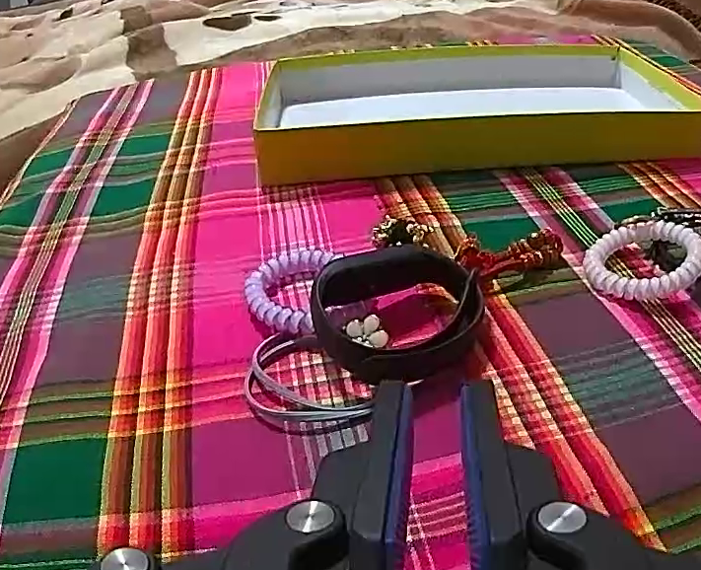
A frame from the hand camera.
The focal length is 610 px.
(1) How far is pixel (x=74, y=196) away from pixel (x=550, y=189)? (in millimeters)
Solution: approx. 284 mm
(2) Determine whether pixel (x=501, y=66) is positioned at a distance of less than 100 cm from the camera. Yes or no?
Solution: yes
